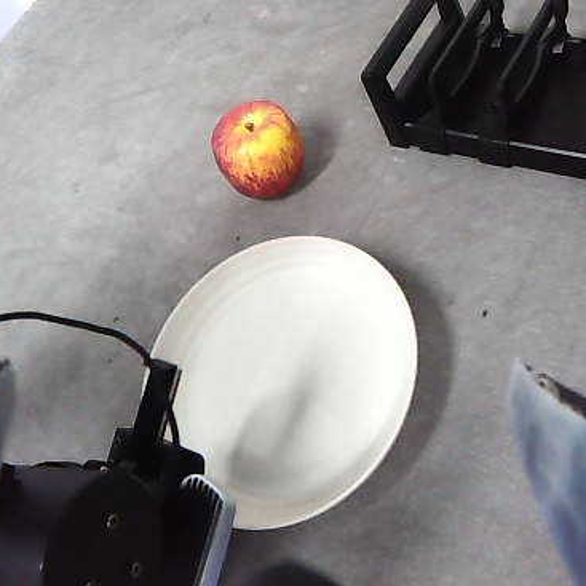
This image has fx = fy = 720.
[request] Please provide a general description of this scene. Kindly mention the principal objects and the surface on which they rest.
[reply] The photo shows a mottled grey surface holding a red and yellow apple, a round off-white plate and a black slotted rack. Black equipment with a cable enters from the lower left, and a pale bluish-grey pointed object is visible at the right edge.
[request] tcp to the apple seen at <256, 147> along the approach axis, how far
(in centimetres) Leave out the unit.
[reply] 42.6
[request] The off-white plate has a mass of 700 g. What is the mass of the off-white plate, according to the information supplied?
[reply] The off-white plate has a mass of 700 g.
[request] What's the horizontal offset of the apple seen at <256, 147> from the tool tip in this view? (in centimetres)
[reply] 1.7 to the left
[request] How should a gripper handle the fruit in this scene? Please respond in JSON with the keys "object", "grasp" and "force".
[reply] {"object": "apple", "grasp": "close the jaws around opposite sides of its widest part", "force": "gentle but firm, to avoid bruising or slipping"}
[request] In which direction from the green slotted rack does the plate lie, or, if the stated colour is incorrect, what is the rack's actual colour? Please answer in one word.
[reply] Black
